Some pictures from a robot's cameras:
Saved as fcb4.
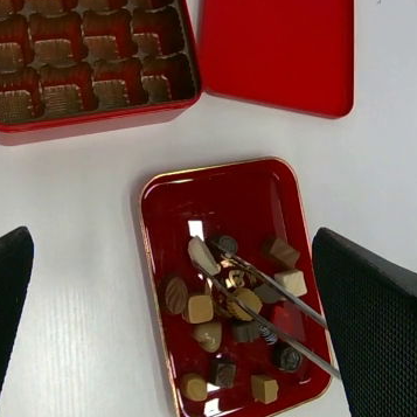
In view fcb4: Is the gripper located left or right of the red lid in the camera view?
Left.
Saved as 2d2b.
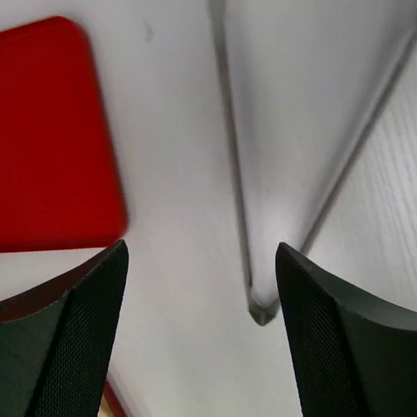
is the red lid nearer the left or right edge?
Left.
